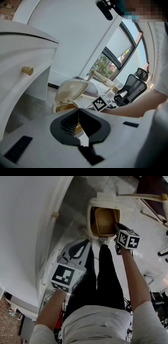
How much distance separates the camera from the surface at column 38, row 101? (Unit: mm)

The surface at column 38, row 101 has a depth from the camera of 508 millimeters.

How much distance separates the camera from the surface at column 103, row 111? (Unit: mm)

The surface at column 103, row 111 has a depth from the camera of 211 millimeters.

How much distance separates the camera from the surface at column 65, row 101? (Unit: mm)

The surface at column 65, row 101 has a depth from the camera of 353 millimeters.

How much distance separates the camera from the surface at column 105, row 111? (Unit: mm)

The surface at column 105, row 111 has a depth from the camera of 207 millimeters.

How much distance separates the camera from the surface at column 96, row 56? (Unit: mm)

The surface at column 96, row 56 has a depth from the camera of 675 millimeters.

